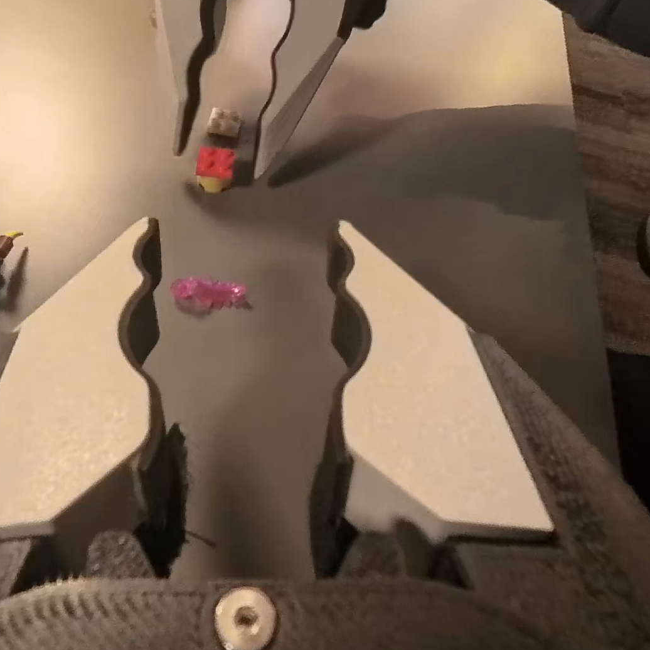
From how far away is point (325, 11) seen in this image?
183mm

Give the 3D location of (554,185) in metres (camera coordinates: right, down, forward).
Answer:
(0.115, -0.074, 0.274)

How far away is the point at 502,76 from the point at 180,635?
34.8 centimetres

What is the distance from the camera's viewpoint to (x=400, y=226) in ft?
0.769

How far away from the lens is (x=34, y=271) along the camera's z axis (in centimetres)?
17.8

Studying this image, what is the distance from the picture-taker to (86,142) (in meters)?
0.216

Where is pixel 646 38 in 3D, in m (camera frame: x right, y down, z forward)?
(0.165, -0.152, 0.278)

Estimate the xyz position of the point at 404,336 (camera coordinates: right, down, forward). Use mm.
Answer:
(14, 1, 96)

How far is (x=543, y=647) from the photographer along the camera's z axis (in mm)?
55

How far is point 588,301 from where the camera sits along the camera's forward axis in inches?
9.30

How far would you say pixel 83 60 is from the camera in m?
0.244

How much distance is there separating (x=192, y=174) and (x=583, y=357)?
0.181m

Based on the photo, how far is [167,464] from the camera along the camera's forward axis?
0.510ft

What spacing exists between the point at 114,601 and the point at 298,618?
19 mm

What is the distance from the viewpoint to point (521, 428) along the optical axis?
82 millimetres
